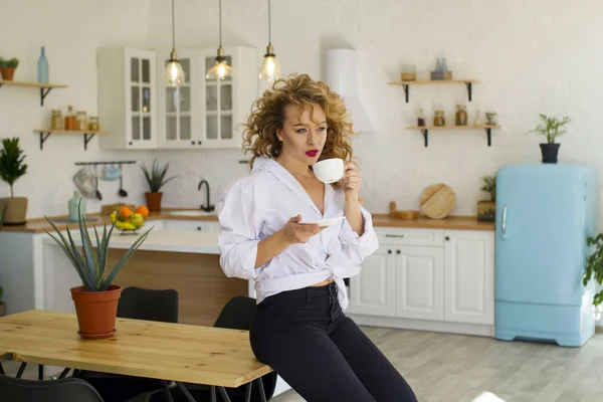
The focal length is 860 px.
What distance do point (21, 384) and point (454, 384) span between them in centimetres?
319

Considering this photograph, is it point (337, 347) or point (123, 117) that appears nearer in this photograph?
point (337, 347)

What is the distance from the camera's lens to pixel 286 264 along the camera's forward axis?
271 centimetres

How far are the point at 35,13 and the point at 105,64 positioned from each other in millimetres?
799

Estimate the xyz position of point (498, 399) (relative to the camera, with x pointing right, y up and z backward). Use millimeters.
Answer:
(1099, -1104, -4758)

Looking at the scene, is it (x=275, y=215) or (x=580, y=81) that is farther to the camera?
(x=580, y=81)

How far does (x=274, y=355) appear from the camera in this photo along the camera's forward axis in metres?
2.59

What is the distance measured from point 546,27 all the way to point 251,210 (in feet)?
14.8

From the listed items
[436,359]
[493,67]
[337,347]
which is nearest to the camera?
[337,347]

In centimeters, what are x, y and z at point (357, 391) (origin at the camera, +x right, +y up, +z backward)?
(16, -54, -244)

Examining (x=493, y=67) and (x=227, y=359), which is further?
(x=493, y=67)

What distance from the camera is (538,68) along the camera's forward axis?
6570 millimetres

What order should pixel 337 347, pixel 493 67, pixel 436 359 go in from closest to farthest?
pixel 337 347 → pixel 436 359 → pixel 493 67

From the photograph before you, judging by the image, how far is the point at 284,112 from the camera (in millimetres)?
2822

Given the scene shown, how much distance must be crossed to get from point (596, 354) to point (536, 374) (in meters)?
0.77

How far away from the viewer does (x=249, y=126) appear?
9.69 ft

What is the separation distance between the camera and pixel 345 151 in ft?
9.92

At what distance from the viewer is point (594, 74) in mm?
6383

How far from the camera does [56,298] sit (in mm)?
5926

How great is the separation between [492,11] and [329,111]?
4250 millimetres

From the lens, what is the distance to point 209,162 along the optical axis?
26.0ft

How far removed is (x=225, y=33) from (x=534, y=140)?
2935 millimetres

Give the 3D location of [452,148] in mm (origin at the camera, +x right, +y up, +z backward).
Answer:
(1228, 428, -6941)
